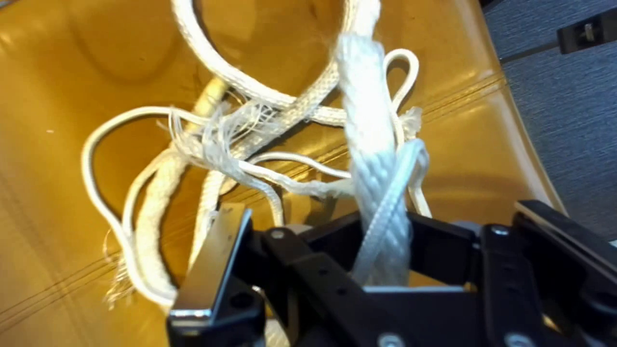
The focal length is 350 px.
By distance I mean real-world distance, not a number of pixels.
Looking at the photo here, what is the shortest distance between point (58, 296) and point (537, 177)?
1.307 ft

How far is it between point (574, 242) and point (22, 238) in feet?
1.118

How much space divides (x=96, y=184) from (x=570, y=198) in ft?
4.270

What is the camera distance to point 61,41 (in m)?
0.270

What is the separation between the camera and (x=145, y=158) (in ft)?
0.923

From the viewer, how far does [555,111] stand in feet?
3.539

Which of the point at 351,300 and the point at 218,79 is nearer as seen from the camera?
the point at 351,300

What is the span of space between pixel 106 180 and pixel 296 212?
0.154 metres

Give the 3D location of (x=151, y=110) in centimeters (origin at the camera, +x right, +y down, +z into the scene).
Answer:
(-12.1, -4.9, 27.4)

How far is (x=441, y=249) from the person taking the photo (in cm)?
13.6

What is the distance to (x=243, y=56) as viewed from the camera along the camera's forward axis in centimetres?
27.3

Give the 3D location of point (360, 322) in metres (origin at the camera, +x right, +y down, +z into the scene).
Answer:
(0.011, 0.031, 0.075)

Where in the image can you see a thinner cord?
(385,212)

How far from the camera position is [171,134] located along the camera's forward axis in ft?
0.911

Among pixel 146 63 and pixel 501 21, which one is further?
pixel 501 21

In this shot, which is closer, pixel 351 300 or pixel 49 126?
pixel 351 300

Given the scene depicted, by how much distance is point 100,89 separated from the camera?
0.907 feet

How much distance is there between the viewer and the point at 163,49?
27.2 cm
